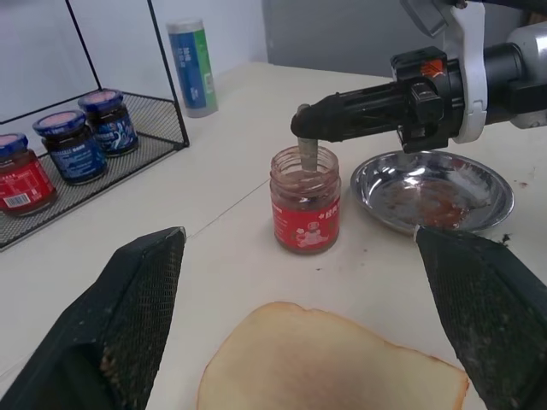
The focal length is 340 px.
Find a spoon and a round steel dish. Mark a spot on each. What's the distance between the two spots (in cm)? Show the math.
Spoon: at (307, 157), depth ≈ 26.4 cm
Round steel dish: at (433, 190), depth ≈ 33.6 cm
Difference across the image ≈ 13.6 cm
Depth difference = 33.6 − 26.4 = 7.2 cm
Straight-line distance = √(difference across the image² + depth difference²) = √(13.6² + 7.2²) = 15.4 cm
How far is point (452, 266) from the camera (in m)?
0.079
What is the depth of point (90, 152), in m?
0.420
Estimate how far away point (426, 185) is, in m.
0.343
